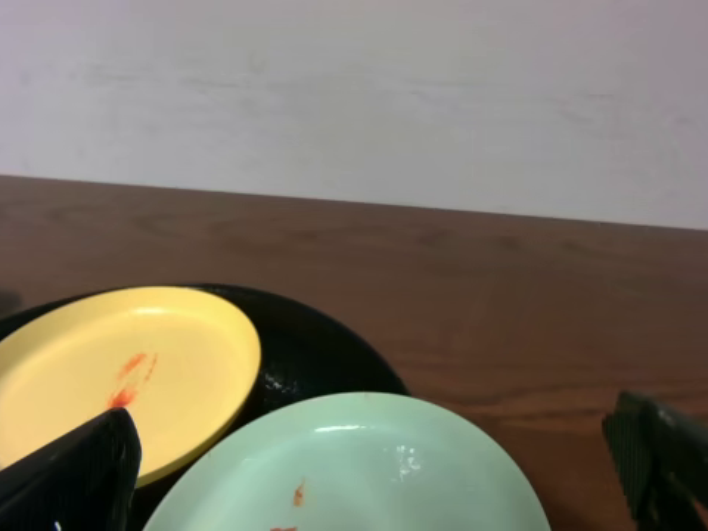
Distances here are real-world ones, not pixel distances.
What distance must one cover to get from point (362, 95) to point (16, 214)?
42.1 centimetres

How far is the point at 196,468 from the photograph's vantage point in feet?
0.821

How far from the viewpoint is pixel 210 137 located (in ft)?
1.931

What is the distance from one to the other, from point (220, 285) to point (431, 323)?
0.601 feet

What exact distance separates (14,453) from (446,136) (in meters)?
0.489

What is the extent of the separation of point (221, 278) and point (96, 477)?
37.5cm

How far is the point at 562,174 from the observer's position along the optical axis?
567mm

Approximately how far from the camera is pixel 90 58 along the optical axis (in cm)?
55.9

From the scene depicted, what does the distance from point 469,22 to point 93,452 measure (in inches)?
21.02

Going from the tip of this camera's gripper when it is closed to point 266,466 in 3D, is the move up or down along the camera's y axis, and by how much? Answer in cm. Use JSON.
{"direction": "down", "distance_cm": 7.6}

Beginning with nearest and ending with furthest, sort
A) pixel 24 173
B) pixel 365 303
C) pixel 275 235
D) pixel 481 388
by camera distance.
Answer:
pixel 481 388 < pixel 365 303 < pixel 275 235 < pixel 24 173

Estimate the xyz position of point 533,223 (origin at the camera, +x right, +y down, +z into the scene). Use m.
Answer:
(0.218, -0.051, 0.578)

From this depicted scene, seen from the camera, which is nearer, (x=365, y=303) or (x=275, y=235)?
(x=365, y=303)

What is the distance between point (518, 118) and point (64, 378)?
0.504 meters

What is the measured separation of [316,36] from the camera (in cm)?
52.0

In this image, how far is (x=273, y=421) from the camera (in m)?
0.277

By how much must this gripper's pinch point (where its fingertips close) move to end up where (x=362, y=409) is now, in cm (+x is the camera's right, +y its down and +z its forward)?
(0.4, 5.1, 19.1)

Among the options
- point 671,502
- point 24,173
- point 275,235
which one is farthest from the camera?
point 24,173

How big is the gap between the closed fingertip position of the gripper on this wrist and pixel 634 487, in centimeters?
4.9

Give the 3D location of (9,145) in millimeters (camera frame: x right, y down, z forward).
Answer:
(-452, -158, 628)

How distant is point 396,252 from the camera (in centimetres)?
50.4

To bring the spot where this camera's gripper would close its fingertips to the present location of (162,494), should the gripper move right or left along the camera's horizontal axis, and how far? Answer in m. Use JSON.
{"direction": "left", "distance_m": 0.102}

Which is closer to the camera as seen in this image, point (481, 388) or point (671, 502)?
point (671, 502)

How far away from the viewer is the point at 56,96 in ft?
1.926

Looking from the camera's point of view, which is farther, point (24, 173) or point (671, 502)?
point (24, 173)

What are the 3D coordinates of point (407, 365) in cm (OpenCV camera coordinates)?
(4.0, 7.4, 35.5)

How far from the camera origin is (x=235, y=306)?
0.389 meters
